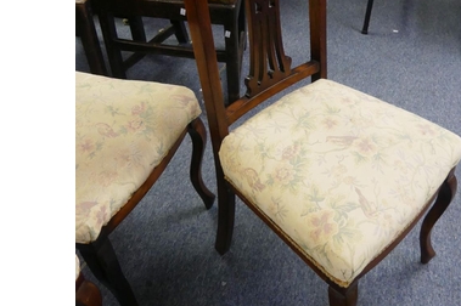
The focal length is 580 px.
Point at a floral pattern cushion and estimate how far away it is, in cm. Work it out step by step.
Location: (338, 173)
Edges: (221, 160), (443, 180)
Size in pixels = √((443 − 221)² + (180 − 160)²) = 223 px
Actual size ≈ 47.7 cm
Depth = focal length × actual size ÷ size in pixels = 580 × 47.7 ÷ 223 = 124.1 cm
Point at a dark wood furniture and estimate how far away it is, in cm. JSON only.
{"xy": [316, 113], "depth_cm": 133.7}
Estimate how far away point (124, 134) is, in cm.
127.0
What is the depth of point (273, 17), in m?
1.344
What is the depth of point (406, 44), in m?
2.292
